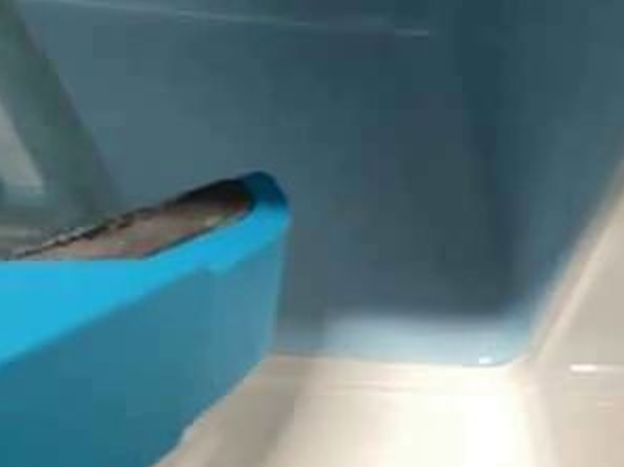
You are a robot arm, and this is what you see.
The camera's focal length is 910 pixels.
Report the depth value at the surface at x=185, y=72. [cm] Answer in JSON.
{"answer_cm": 27.2}
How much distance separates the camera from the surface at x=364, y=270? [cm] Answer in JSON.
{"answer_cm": 23.4}
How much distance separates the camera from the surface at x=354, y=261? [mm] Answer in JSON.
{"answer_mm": 236}
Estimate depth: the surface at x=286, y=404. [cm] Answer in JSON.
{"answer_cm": 21.0}
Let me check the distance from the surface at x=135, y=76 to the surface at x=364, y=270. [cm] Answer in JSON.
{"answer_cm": 9.3}
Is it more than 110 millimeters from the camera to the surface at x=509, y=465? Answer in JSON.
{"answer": true}
